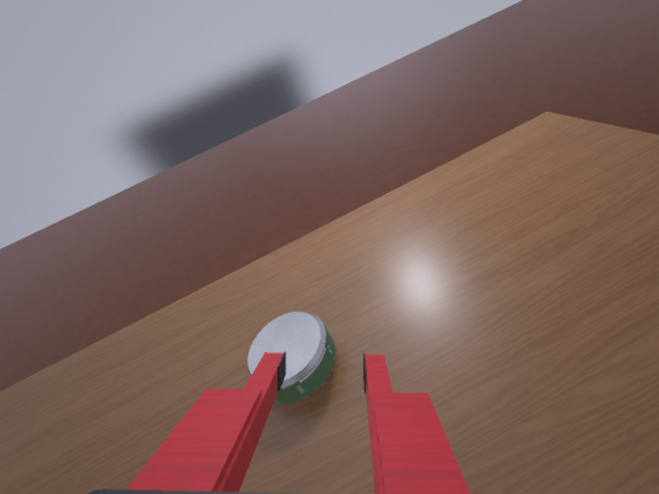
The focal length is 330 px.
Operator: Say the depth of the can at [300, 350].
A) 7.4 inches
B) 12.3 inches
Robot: B
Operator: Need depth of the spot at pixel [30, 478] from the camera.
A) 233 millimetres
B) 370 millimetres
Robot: B
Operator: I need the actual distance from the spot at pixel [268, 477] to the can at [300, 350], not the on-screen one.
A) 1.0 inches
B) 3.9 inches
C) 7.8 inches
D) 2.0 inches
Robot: B
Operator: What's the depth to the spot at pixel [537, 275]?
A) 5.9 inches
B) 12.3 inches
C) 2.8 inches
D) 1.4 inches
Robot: B
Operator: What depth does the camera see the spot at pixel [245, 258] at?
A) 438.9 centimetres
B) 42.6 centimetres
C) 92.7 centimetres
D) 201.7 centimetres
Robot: D
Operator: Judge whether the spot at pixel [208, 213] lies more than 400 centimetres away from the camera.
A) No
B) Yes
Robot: A
